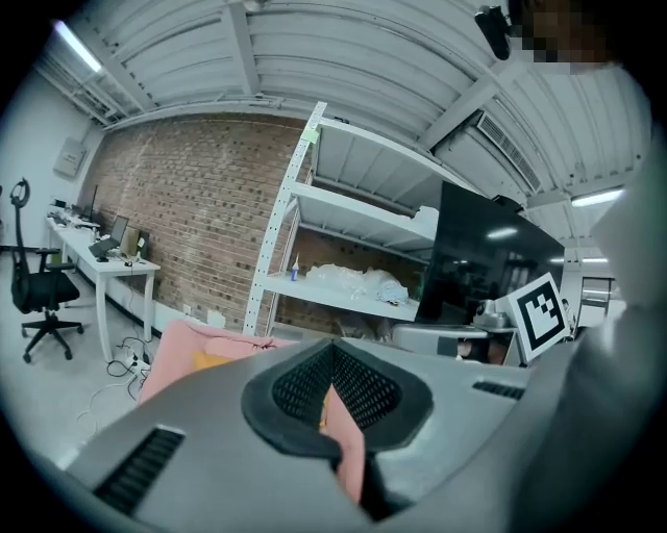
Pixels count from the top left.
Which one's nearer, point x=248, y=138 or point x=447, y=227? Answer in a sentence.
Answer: Point x=447, y=227 is in front.
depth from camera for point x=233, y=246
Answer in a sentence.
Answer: I'd estimate 47.6 inches.
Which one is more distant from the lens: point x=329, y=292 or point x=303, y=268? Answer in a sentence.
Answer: The farther one is point x=303, y=268.
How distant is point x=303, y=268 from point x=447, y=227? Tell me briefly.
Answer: 40.9 inches or so.
